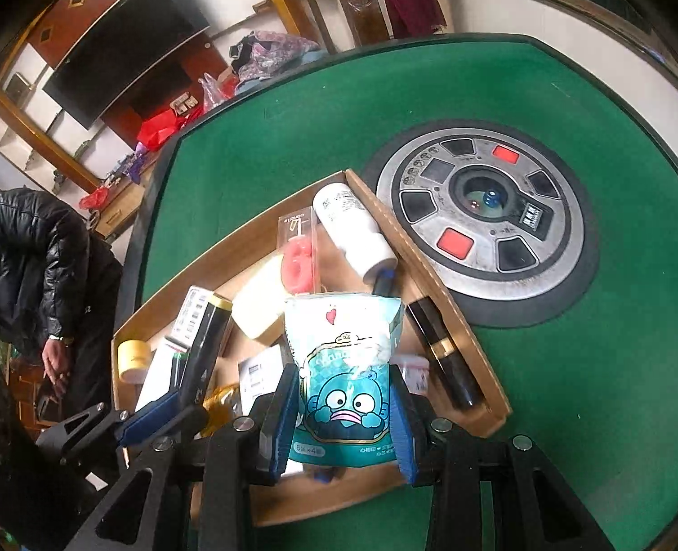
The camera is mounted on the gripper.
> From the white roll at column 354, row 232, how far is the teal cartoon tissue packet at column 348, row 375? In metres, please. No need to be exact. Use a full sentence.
The teal cartoon tissue packet at column 348, row 375 lies at a distance from the white roll at column 354, row 232 of about 0.11 m.
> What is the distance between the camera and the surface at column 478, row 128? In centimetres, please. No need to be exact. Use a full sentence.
The surface at column 478, row 128 has a depth from the camera of 24 cm.
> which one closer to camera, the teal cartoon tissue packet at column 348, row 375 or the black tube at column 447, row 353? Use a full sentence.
Measured from the camera, the closer of the teal cartoon tissue packet at column 348, row 375 and the black tube at column 447, row 353 is the teal cartoon tissue packet.
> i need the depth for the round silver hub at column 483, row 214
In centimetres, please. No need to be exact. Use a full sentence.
The range from the camera to the round silver hub at column 483, row 214 is 20 cm.
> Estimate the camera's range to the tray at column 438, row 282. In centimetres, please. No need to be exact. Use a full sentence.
The camera is separated from the tray at column 438, row 282 by 14 cm.
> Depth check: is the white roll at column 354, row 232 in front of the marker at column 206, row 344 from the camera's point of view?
No.
